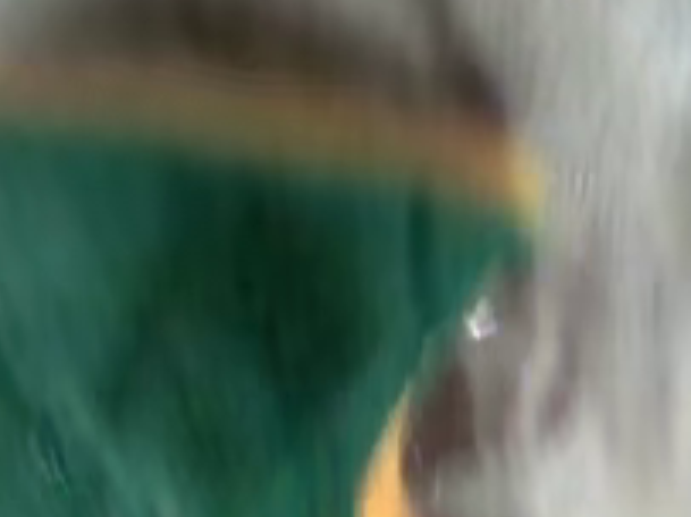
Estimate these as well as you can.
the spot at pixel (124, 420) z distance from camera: 11cm.
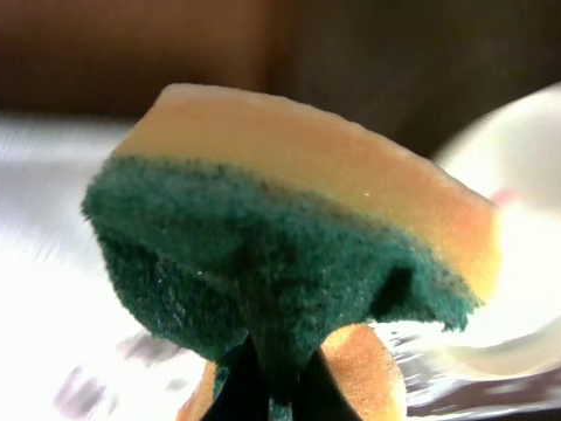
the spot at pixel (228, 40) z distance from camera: 17cm.
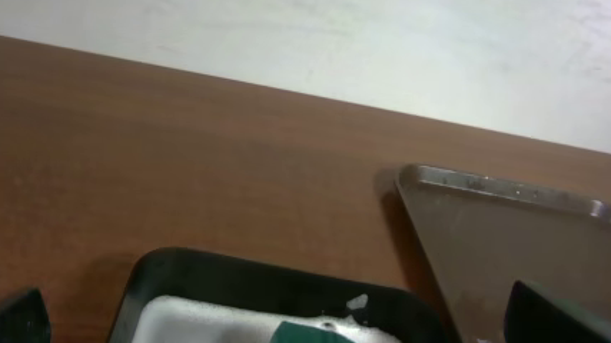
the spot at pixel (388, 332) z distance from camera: 32cm.
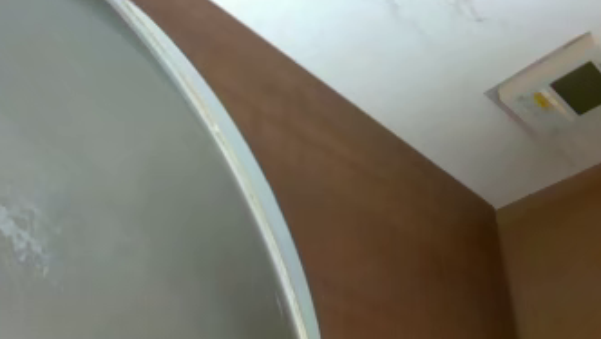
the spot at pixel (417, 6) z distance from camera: 63cm.
